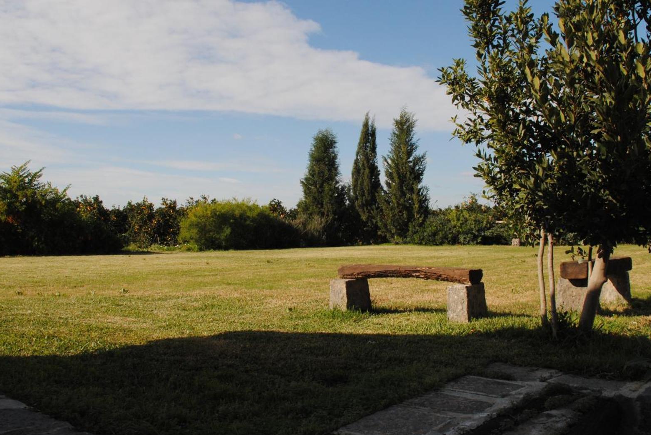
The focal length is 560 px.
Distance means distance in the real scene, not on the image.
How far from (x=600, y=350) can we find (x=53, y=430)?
457cm

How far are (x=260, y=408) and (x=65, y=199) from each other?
75.7 feet

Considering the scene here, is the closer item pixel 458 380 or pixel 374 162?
pixel 458 380

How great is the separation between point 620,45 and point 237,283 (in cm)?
880

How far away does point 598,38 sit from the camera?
4353 millimetres

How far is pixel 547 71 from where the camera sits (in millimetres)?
5221

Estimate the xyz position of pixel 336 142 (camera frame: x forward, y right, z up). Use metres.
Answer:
(36.26, 0.70, 4.90)

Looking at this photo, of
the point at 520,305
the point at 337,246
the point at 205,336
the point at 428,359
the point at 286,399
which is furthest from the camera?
the point at 337,246

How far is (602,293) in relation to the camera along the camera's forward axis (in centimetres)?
844

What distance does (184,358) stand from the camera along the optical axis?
204 inches

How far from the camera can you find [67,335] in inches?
244

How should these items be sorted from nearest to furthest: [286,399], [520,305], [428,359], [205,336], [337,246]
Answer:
[286,399] < [428,359] < [205,336] < [520,305] < [337,246]

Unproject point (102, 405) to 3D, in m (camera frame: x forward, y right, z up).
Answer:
(3.74, -1.45, -1.22)

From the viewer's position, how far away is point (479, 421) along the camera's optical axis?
3527 millimetres

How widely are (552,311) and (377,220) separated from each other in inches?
1139

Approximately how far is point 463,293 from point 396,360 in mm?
2067

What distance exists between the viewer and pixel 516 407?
3781 millimetres

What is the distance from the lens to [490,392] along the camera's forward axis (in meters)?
4.16

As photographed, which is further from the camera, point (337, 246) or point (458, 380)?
point (337, 246)

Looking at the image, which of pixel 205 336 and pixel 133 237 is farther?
pixel 133 237

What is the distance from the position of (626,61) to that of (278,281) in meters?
9.04

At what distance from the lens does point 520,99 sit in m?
5.13

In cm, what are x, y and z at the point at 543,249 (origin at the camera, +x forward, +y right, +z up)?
(558, 219, -32)
